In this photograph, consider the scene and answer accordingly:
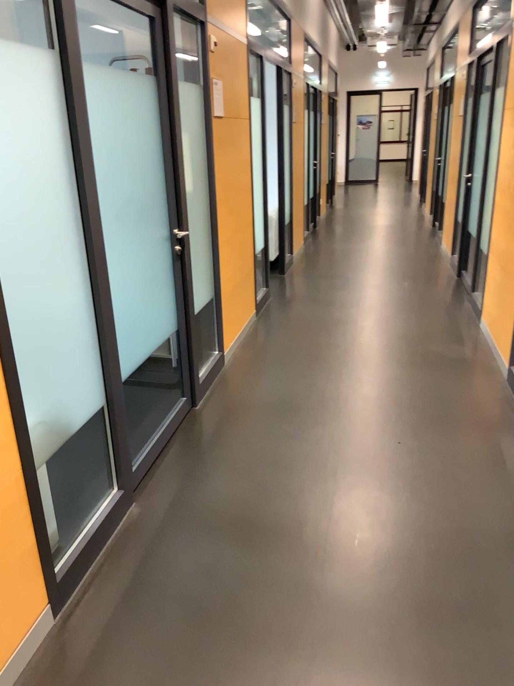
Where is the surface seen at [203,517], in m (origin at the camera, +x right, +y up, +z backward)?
(-0.22, -0.75, -2.34)

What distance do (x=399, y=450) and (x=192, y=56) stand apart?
2.43 meters

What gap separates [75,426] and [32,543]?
0.43 metres

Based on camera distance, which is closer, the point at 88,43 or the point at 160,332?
the point at 160,332

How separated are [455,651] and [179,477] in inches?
53.3

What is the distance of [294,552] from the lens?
2.12m

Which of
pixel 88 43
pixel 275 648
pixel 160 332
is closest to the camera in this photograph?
pixel 275 648

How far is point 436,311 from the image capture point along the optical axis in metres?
4.79

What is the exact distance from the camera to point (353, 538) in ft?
7.17

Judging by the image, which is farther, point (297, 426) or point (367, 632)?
point (297, 426)

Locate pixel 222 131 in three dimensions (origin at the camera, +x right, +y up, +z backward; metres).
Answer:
(-0.22, 1.34, -3.73)

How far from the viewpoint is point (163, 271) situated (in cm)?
281

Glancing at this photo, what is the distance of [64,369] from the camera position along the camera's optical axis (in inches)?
75.5

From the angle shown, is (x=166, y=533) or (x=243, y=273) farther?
(x=243, y=273)

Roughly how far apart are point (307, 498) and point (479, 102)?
3.73 m

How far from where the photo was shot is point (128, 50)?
3617 millimetres

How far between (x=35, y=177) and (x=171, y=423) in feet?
5.41

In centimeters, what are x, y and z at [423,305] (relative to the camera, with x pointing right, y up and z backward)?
(145, 26, -494)

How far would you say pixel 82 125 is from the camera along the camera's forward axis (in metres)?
1.93

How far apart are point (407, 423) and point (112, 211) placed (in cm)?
184

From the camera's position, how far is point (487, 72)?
4352mm

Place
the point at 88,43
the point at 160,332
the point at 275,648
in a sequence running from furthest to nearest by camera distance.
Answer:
the point at 88,43, the point at 160,332, the point at 275,648

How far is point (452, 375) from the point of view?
360cm
